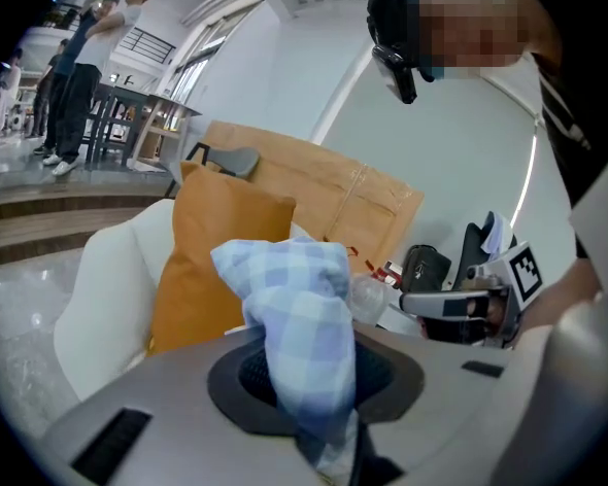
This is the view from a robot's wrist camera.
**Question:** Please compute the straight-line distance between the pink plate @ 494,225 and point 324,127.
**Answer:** This photo doesn't show any pink plate.

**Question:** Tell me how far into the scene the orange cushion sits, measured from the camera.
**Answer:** Approx. 272mm

